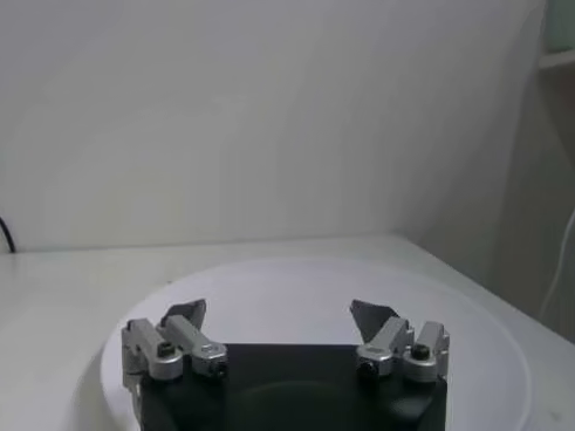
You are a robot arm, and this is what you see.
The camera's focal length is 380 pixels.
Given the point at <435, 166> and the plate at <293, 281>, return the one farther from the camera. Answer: the point at <435, 166>
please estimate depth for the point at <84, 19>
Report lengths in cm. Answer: roughly 51.8 cm
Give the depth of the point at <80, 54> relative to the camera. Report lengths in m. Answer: roughly 0.528 m
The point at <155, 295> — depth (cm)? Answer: roughly 36.6 cm
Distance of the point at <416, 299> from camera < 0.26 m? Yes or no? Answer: no
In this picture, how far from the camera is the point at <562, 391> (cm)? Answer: roughly 29.0 cm
